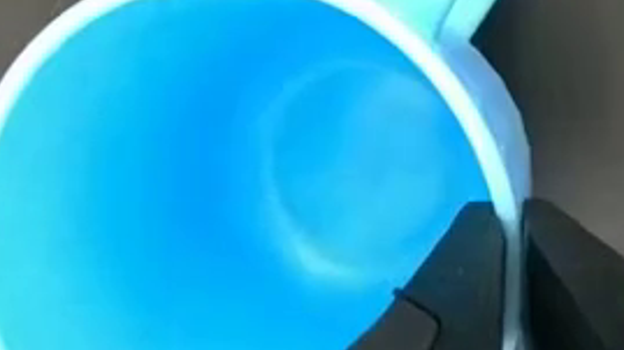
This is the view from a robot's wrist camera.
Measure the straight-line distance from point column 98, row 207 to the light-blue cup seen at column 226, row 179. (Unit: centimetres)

2.9 centimetres

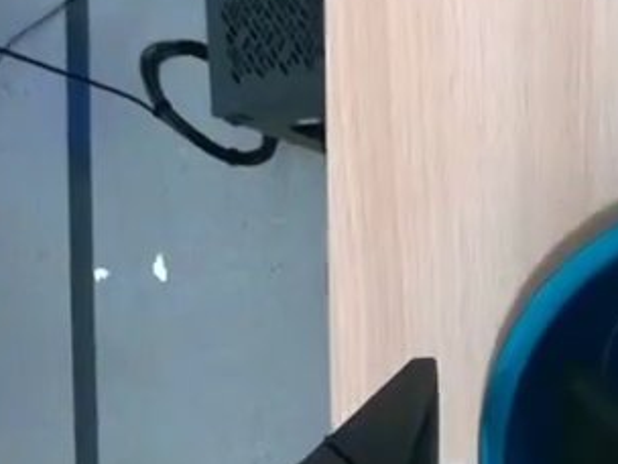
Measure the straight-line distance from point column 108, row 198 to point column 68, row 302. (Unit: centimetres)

26.6 centimetres

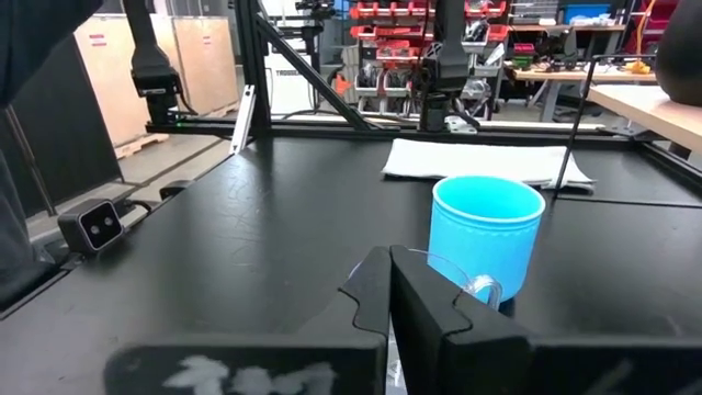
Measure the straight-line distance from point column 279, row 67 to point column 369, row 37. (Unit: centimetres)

144.6 centimetres

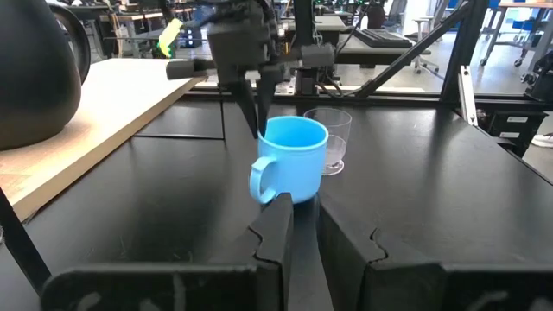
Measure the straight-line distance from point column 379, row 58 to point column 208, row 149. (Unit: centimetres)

87.3 centimetres

